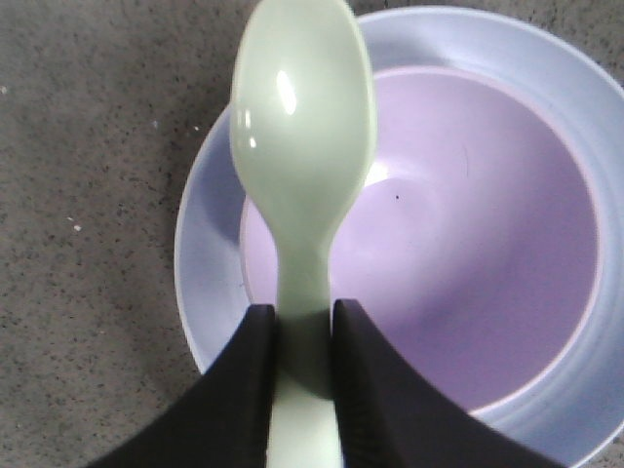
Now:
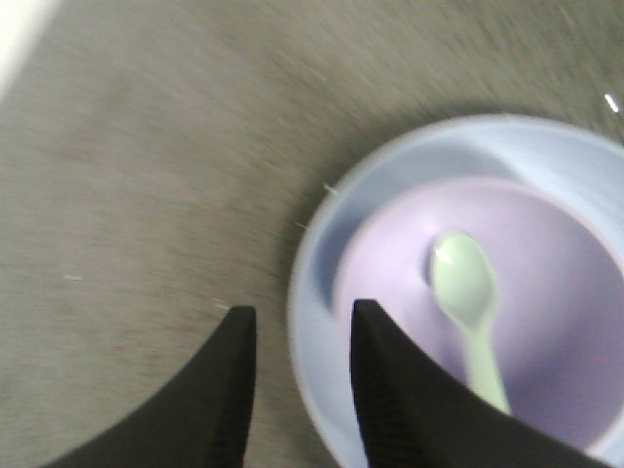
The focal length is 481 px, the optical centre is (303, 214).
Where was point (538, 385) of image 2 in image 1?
[451, 316]
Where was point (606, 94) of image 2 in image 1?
out of view
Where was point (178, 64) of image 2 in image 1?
out of view
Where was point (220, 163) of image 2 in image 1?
[61, 33]
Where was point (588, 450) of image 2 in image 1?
[512, 388]
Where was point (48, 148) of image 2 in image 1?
out of view
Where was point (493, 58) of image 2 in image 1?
out of view
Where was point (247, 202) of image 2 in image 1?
[100, 91]
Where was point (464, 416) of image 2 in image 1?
on the gripper
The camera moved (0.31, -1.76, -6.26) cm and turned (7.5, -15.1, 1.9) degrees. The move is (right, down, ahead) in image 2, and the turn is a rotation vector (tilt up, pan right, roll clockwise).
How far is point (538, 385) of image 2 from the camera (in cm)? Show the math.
In image 1: (451, 316)
Lens distortion: small
Without the rotation = (451, 316) rotated by (-7.5, 15.1, -1.9) degrees = (621, 395)
Parallax in x = 621 − 538 = 83 px
Pixels from centre = 621 − 303 = 318 px
Depth = (focal length × move right − pixels from centre × move ahead) ÷ parallax = (481 × 0.31 − 318 × (-6.26)) ÷ 83 = (149.11 − (-1990.68)) ÷ 83 = 2139.79 ÷ 83 = 25.8 cm
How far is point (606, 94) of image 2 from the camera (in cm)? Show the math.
In image 1: out of view, so can't triangulate
Depth by eye ≈ 27.0 cm
